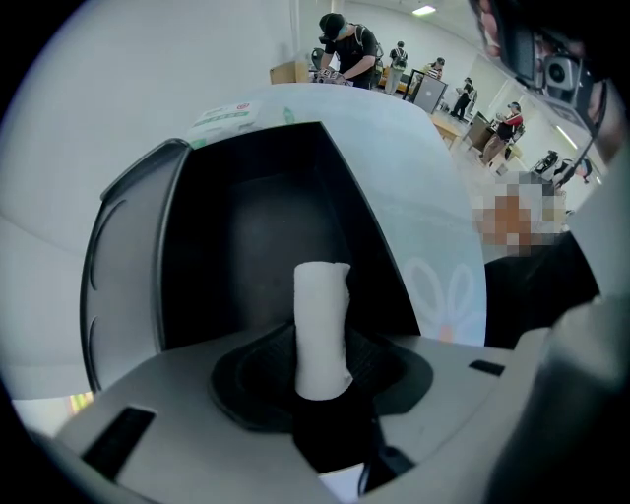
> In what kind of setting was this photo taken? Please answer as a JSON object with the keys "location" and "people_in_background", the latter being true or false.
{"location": "indoor room", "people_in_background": true}
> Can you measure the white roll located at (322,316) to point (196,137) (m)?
0.230 meters
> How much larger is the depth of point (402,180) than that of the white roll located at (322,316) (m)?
0.072 meters
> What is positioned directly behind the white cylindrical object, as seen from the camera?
A black open container is directly behind it.
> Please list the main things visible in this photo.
White roll, black open container, gripper, people, tables
